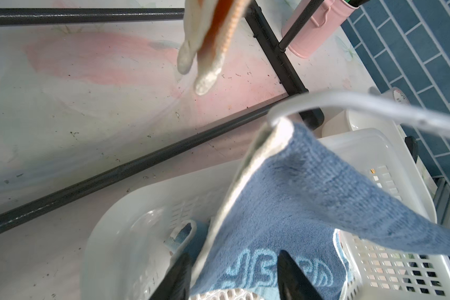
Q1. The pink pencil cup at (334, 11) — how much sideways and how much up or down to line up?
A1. 0.172 metres to the right, 0.154 metres up.

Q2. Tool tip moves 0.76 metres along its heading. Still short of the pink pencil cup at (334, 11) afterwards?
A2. No.

